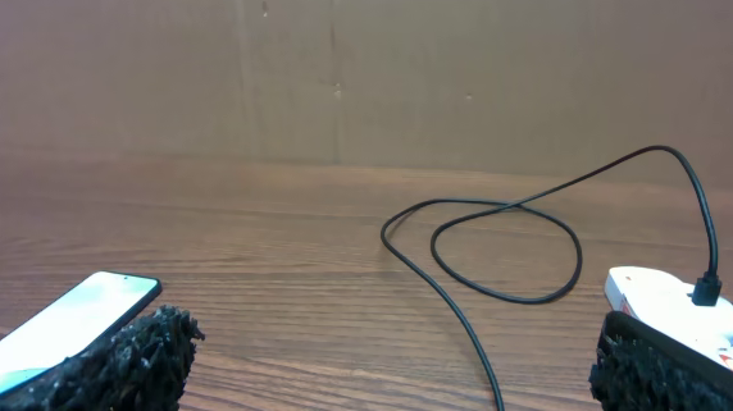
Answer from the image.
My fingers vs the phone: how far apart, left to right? 258 millimeters to the left.
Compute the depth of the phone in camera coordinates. 352 millimeters.
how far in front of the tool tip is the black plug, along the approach 152 millimeters.
